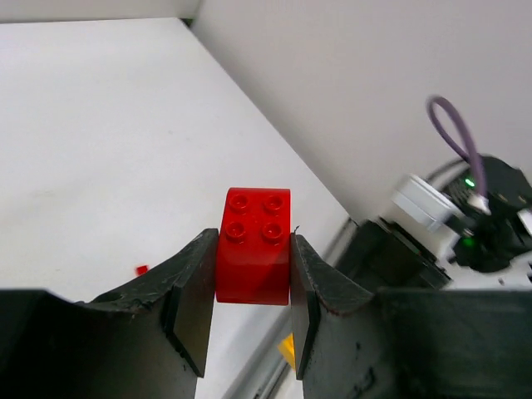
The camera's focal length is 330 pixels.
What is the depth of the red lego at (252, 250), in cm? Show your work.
True size ~ 5.1 cm
Endpoints: (251, 303), (255, 189)
Size in pixels = sqrt((255 - 251)**2 + (303 - 189)**2) = 114 px
Depth = focal length * true size / size in pixels = 330 * 5.1 / 114 = 14.8 cm
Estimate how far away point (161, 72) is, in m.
0.72
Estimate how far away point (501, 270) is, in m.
0.35
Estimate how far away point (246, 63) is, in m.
0.87
